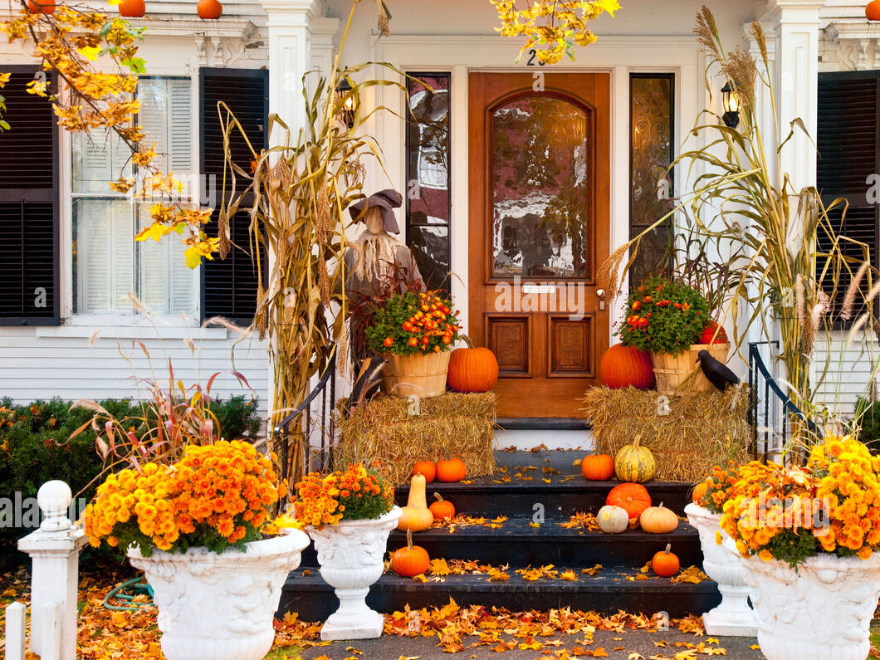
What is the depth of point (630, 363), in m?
6.066
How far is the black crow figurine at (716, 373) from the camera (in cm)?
559.8
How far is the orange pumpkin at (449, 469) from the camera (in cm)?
545.7
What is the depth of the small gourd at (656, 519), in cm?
498.0
